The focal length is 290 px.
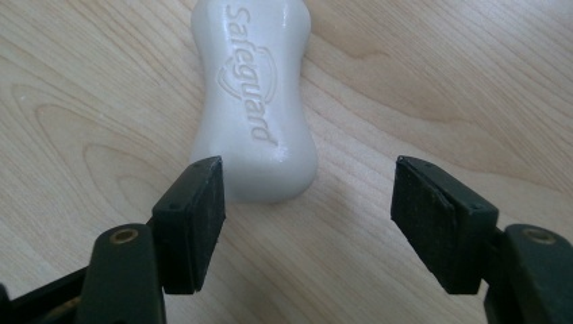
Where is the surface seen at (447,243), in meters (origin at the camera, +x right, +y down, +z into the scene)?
(0.040, 0.020, 0.072)

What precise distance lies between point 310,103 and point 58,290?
116 millimetres

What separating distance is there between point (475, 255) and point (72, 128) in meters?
0.163

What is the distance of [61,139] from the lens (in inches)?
5.31

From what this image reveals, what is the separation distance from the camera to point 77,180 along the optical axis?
0.133m

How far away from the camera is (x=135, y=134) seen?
137 mm

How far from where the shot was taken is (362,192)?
139 mm

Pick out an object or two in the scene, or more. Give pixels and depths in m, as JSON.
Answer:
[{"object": "white soap bar", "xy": [253, 101], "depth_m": 0.110}]

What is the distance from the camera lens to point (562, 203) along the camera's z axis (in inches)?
5.61

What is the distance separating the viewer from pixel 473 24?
0.501ft

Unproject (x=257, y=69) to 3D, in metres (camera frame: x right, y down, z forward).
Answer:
(-0.011, -0.035, 0.111)

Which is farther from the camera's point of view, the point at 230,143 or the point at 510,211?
the point at 510,211

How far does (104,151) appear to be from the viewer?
135mm

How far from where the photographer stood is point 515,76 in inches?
5.91

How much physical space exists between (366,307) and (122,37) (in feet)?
0.567

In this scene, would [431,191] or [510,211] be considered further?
[510,211]

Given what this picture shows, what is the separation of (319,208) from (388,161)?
40 millimetres

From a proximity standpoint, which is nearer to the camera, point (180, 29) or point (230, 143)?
point (230, 143)
